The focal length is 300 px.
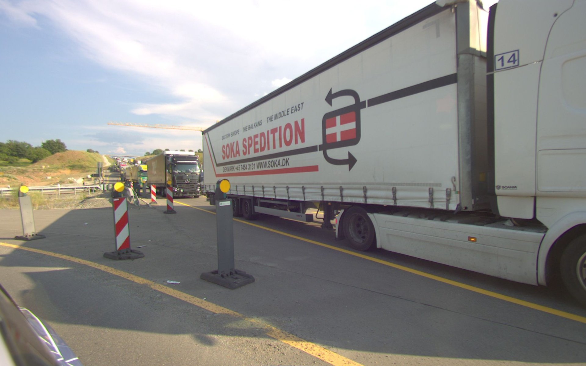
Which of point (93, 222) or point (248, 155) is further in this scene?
point (93, 222)

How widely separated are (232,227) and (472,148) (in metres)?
7.29

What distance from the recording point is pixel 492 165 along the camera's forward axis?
400 centimetres

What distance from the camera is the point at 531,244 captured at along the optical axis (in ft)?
11.7

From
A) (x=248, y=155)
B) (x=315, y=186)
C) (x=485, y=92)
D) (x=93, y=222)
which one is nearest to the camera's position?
(x=485, y=92)

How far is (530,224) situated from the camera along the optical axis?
3.94 metres

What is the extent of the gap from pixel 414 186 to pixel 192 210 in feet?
43.3

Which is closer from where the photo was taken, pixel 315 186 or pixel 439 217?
pixel 439 217

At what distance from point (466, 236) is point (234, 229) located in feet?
22.3

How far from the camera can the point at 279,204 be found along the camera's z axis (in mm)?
9029

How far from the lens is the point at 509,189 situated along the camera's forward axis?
3839 millimetres

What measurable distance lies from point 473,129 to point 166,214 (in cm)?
1267

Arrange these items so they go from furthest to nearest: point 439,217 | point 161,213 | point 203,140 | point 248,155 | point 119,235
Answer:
point 203,140
point 161,213
point 248,155
point 119,235
point 439,217

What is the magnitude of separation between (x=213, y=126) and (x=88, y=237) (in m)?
6.75

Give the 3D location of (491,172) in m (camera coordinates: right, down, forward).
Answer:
(3.22, -0.14, 4.82)

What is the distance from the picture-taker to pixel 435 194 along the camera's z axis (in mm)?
4643

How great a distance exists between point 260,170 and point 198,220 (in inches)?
145

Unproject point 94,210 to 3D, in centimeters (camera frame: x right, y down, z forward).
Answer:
(-1135, 163, 1784)

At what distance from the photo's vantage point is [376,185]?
5622mm

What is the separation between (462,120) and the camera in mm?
4586

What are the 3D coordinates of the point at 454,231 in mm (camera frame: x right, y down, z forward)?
(2387, 689, 4370)

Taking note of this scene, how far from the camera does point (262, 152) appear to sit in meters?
9.65
